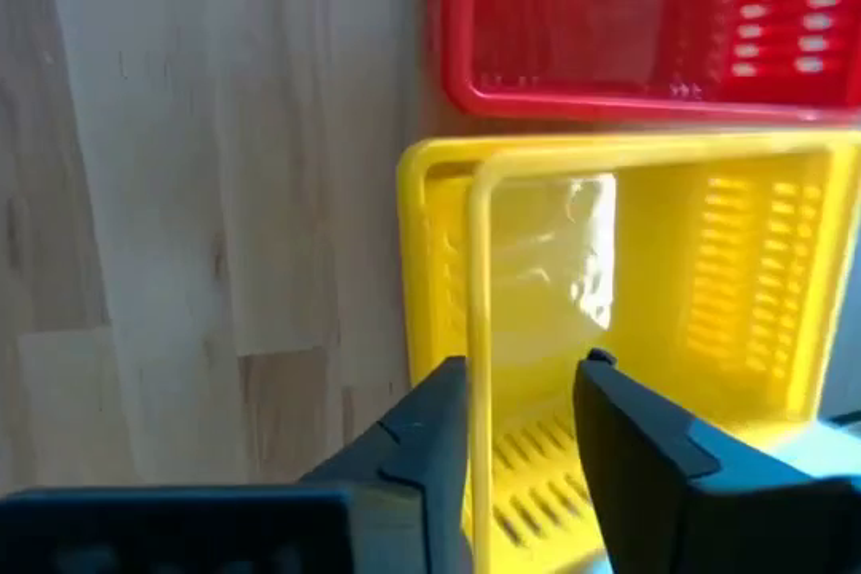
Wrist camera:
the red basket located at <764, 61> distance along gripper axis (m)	0.194
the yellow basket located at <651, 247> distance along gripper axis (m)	0.173
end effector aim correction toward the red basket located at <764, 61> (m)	0.138 right, then 0.073 up
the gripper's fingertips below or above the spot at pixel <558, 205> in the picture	below
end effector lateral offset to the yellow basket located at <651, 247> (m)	0.084 right
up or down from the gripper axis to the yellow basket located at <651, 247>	down
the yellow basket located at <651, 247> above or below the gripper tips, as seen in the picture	above
